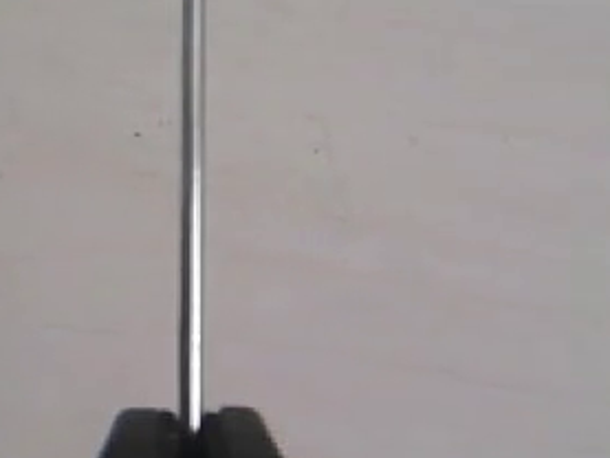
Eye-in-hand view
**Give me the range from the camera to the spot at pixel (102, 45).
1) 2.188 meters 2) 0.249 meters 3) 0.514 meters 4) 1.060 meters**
2) 0.249 meters

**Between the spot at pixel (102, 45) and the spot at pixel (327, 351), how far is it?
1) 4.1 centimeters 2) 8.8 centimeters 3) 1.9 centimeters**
2) 8.8 centimeters

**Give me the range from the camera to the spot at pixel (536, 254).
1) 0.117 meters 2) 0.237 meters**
2) 0.237 meters

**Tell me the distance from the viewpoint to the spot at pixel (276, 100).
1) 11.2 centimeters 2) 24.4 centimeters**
2) 24.4 centimeters

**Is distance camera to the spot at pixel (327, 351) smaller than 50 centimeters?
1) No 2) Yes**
2) Yes

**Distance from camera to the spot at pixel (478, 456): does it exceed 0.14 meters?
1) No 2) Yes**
2) Yes

